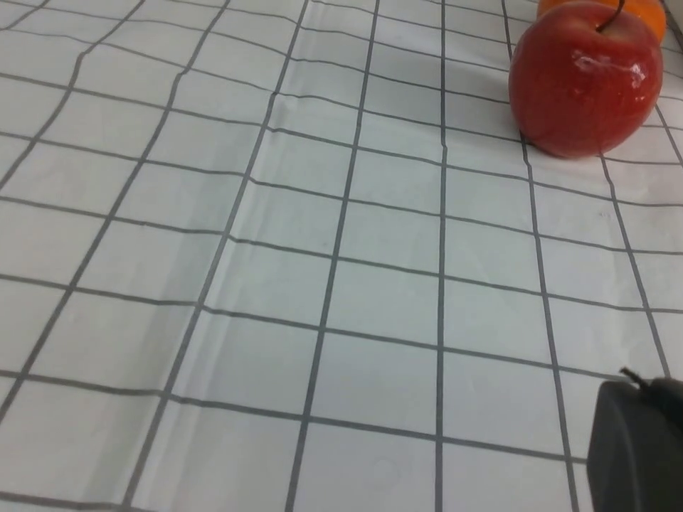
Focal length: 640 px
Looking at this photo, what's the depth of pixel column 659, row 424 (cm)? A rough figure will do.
9 centimeters

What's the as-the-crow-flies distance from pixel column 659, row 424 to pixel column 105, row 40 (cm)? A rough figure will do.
32 centimeters

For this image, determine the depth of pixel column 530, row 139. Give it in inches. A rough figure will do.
13 inches

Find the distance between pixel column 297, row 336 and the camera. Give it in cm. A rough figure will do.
23 centimeters

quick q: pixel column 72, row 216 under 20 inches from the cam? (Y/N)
Y

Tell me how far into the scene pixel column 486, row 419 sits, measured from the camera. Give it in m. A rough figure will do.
0.22 meters

